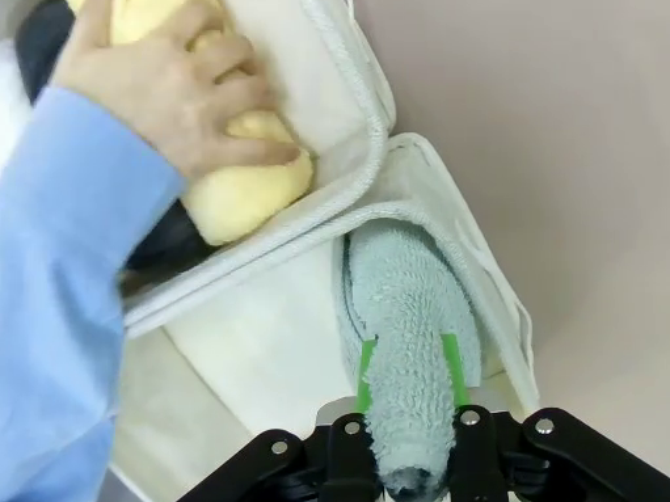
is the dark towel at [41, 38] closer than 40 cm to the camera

Yes

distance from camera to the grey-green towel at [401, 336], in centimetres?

13.5 cm

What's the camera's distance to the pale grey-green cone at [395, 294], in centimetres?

15.6 cm

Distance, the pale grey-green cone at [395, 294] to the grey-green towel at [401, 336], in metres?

0.024 m

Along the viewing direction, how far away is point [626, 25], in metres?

0.252 m

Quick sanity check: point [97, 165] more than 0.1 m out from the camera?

Yes

